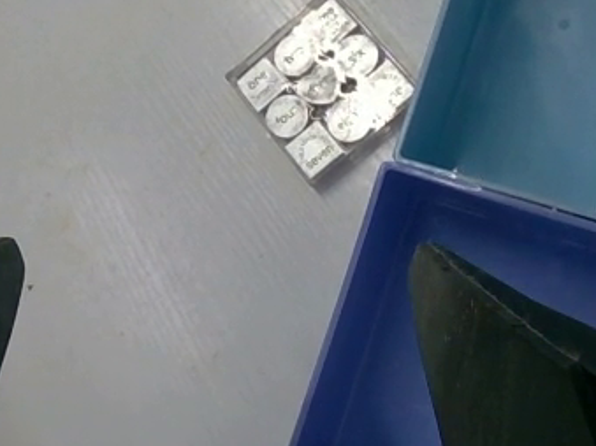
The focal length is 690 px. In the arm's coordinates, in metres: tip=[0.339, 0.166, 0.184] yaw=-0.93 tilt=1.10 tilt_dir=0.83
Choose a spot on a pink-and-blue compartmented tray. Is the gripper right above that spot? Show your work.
Pink-and-blue compartmented tray: pixel (575, 0)
Going straight down, the gripper lands at: (360, 282)
Error right in the picture ≈ 0.094 m
Error up in the picture ≈ 0.113 m
Picture right, in the arm's axes = (cos(yaw), sin(yaw)) = (cos(-0.93), sin(-0.93)) = (0.598, -0.802)
Picture up, in the arm's axes = (-sin(yaw), cos(yaw)) = (0.802, 0.598)
Move = error right × picture right + error up × picture up = 0.094 × (0.598, -0.802) + 0.113 × (0.802, 0.598) = (0.147, -0.008) m
Goal = tip + move = (0.339, 0.166) + (0.147, -0.008) = (0.486, 0.158) m
Distance to move = √(0.147² + (-0.008)²) = 0.147 m
Lined up (within 0.02 m)? 0.147 ≥ 0.02, so no
